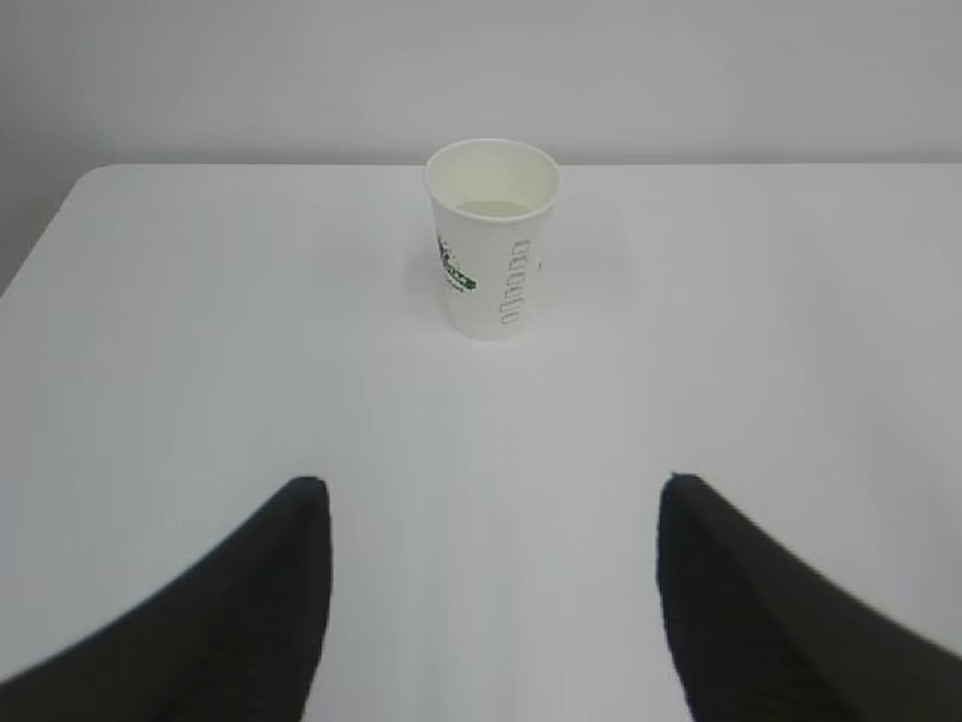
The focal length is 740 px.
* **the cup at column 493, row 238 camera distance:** 43 centimetres.
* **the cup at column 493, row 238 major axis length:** 13 centimetres.
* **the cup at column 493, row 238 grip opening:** 7 centimetres.
